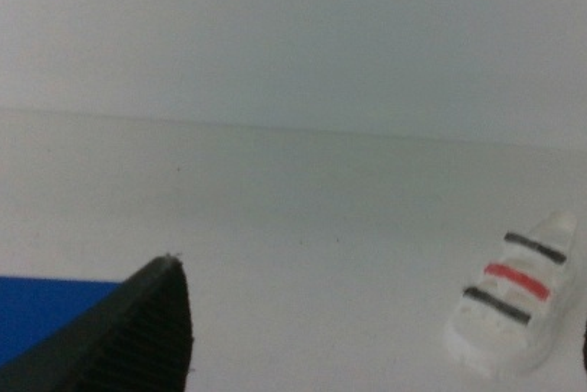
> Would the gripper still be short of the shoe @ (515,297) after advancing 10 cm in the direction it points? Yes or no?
Yes.
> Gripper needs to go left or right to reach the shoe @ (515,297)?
right
